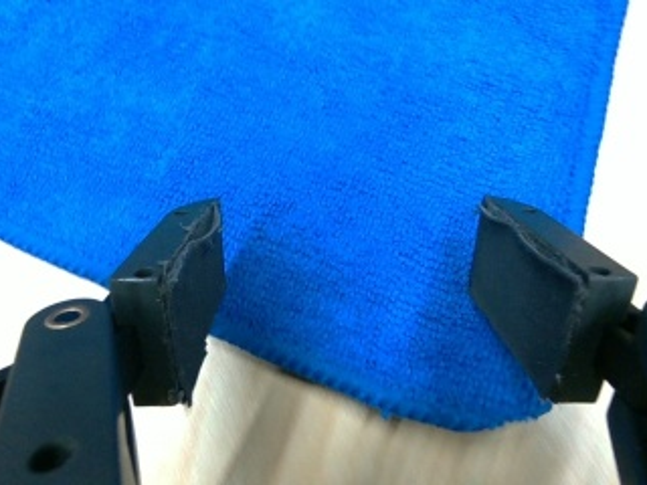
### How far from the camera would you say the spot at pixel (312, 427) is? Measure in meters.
Roughly 0.101 m.

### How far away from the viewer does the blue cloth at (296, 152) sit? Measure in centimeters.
Approximately 12.2 cm.

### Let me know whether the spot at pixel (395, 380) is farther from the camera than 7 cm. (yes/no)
Yes

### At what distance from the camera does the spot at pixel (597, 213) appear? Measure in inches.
Around 4.6 in.

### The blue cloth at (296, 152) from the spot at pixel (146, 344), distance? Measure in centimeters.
~6.9 cm

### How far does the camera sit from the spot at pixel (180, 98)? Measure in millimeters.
Close to 133 mm.

